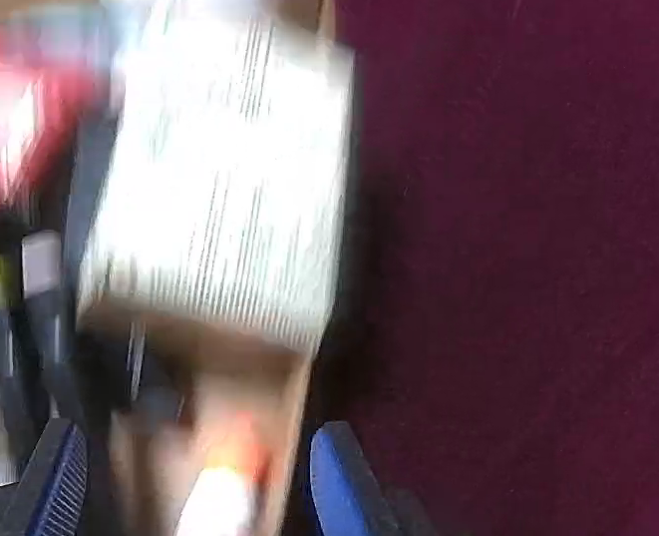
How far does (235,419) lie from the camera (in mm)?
210

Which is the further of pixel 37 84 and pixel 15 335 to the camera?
pixel 37 84

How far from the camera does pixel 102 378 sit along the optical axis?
0.600ft

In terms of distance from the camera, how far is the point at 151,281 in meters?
0.149

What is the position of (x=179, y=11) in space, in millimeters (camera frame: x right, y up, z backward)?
(-54, 99, -216)

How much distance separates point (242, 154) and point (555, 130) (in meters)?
0.167

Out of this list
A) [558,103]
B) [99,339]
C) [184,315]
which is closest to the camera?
[184,315]

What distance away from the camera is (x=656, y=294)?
235 mm

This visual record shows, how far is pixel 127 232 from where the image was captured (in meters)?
0.143

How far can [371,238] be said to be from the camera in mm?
246

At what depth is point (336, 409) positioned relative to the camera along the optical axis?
21.7 centimetres

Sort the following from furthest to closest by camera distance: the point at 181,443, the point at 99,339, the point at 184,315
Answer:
1. the point at 181,443
2. the point at 99,339
3. the point at 184,315

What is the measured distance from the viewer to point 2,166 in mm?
182

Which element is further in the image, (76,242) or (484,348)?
(484,348)

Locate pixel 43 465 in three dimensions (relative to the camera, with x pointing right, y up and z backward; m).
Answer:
(-0.046, -0.033, -0.090)

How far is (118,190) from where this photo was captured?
153 millimetres

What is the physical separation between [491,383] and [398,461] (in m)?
0.045

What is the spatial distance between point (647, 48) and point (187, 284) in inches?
11.40

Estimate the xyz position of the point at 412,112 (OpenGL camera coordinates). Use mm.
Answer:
(40, 70, -274)

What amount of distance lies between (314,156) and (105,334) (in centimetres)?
8.6

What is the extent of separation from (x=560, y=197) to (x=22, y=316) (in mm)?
218

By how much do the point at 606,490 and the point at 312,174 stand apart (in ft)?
0.516

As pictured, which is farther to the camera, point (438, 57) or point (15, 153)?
point (438, 57)
